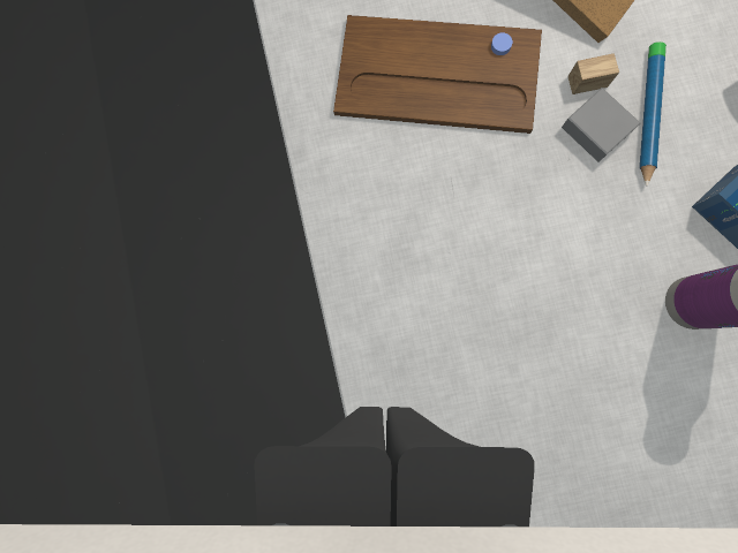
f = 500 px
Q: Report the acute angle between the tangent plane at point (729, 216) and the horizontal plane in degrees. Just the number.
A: 90
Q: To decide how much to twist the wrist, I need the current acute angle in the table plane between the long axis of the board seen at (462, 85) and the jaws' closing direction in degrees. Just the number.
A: 7
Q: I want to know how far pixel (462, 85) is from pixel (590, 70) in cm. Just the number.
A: 11.4
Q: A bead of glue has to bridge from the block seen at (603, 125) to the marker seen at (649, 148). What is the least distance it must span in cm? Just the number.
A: 0.8
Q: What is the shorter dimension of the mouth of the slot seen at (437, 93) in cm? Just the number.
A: 3.1
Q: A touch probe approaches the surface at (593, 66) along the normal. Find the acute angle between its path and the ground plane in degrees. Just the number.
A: 90
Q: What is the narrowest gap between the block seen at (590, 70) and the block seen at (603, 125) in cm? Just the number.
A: 0.8
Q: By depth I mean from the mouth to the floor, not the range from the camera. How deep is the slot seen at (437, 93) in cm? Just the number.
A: 0.4
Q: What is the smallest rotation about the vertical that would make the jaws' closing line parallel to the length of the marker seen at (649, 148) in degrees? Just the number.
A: 82
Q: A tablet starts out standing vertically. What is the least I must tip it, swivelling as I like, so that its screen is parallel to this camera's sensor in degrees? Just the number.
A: 81
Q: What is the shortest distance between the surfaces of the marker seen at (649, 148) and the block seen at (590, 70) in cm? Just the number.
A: 3.2
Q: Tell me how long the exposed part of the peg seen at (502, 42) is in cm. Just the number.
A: 0.7
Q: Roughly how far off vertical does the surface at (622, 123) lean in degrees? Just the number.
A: 90
